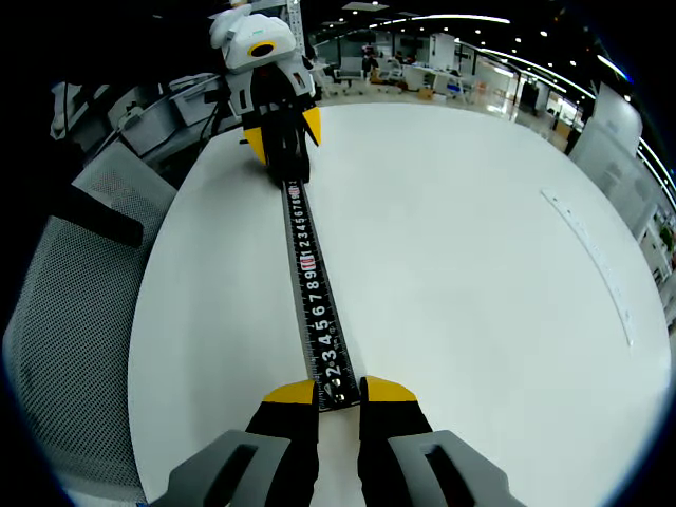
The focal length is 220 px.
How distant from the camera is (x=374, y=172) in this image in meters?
0.248

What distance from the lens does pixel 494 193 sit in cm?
22.7

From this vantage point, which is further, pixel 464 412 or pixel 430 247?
pixel 430 247

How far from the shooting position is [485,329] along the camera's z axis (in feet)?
0.453

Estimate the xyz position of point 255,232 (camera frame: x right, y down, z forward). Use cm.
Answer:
(-8.4, -3.6, 20.3)

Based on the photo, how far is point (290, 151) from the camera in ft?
0.741

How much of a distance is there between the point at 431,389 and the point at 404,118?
18.59 inches

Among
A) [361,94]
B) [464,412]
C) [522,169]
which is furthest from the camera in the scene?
[361,94]

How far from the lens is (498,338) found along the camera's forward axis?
13.3 cm

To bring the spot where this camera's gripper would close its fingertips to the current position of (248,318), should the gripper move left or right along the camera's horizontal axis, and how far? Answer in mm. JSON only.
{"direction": "left", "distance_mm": 73}

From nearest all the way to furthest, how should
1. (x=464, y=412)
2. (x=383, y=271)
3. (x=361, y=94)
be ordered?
(x=464, y=412) < (x=383, y=271) < (x=361, y=94)

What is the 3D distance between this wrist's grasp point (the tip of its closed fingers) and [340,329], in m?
0.028

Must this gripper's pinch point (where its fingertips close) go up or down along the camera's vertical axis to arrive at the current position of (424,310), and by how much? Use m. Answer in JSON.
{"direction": "up", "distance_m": 0.033}

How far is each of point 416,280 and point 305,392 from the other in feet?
0.383

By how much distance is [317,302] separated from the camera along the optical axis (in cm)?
15.1

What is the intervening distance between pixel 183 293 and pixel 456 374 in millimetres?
232

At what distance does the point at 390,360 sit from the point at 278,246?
13.1 centimetres

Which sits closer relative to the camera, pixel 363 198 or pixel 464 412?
pixel 464 412

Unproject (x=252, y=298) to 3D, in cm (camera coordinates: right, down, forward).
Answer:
(-6.9, 2.2, 16.3)

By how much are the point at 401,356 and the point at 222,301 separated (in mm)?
143

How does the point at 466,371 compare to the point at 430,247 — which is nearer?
the point at 466,371

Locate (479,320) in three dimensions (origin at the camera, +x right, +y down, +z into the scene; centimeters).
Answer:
(10.3, 3.8, 14.2)

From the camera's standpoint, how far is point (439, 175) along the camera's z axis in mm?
244

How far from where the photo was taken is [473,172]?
0.252 meters

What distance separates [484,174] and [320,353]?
1.018ft

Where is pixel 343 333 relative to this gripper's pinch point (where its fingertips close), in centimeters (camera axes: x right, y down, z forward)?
(-0.3, -2.0, 1.9)

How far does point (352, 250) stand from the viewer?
18.4 centimetres
